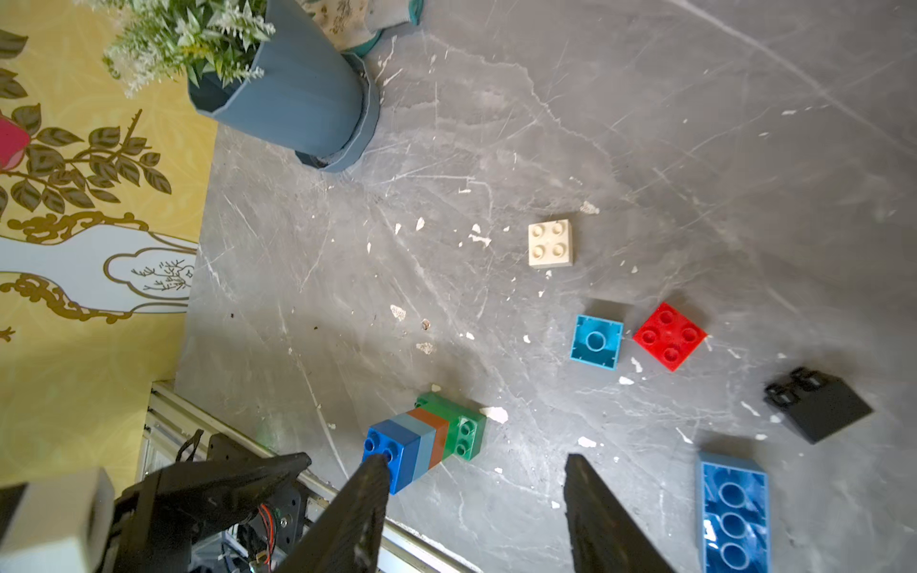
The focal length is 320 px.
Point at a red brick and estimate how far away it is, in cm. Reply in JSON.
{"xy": [670, 336], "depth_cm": 21.5}
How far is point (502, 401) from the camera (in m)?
0.280
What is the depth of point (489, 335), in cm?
29.1
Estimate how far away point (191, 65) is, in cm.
26.6
